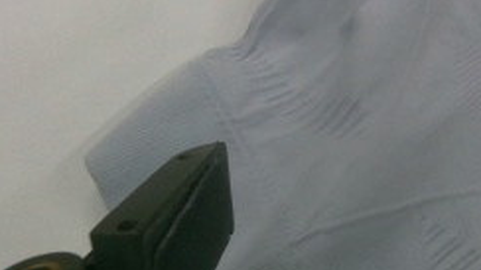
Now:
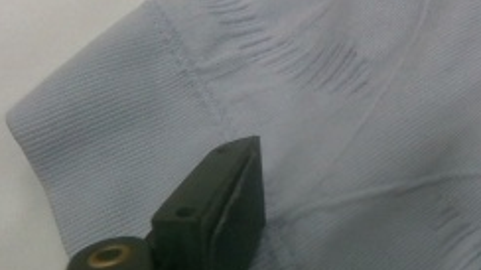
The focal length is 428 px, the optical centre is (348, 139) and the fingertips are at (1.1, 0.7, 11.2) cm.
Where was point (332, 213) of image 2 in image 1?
[330, 235]
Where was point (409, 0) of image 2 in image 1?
[400, 49]
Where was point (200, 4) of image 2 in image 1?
[234, 65]
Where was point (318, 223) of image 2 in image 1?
[319, 243]
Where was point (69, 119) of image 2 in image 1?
[133, 161]
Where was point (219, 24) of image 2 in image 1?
[250, 81]
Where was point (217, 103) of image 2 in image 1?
[248, 148]
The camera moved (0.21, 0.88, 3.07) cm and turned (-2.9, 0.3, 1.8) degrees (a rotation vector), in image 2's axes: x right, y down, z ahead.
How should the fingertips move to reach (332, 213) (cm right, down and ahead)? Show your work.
In image 1: (330, 235)
Lens distortion: small
Without the rotation = (330, 235) rotated by (2.9, -0.3, -1.8) degrees = (331, 213)
Shift in x = 331 - 332 = -1 px, too small to triangulate
Depth ≈ 12.5 cm
Right of the camera = (x - centre x) · depth / focal length = (332 - 348) · 12.5 / 428 = -0.5 cm
Down from the camera = (y - centre y) · depth / focal length = (213 - 139) · 12.5 / 428 = 2.2 cm
From the fingertips = (right, down, depth) - fingertips = (-0.5, 2.2, 12.5) - (1.1, 0.7, 11.2) = (-1.6, 1.5, 1.3) cm
Between the fingers? no
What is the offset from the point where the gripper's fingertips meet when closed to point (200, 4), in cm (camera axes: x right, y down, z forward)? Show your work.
In image 1: (234, 65)
Lens distortion: small
Without the rotation = (234, 65) rotated by (2.9, -0.3, -1.8) degrees = (228, 46)
Shift in y = 46 - 4 = 42 px
Pixels from centre = 46 - 139 = -93 px
Depth = (focal length · move down - pixels from centre · move ahead) / shift = (428 · 0.88 - (-93) · 3.07) / 42 = (376.64 - (-285.51)) / 42 = 662.15 / 42 = 15.8 cm
Right of the camera = (x - centre x) · depth / focal length = (200 - 348) · 15.8 / 428 = -5.5 cm
Down from the camera = (y - centre y) · depth / focal length = (4 - 139) · 15.8 / 428 = -5.0 cm
From the fingertips = (right, down, depth) - fingertips = (-5.5, -5.0, 15.8) - (1.1, 0.7, 11.2) = (-6.6, -5.7, 4.6) cm
Between the fingers? no
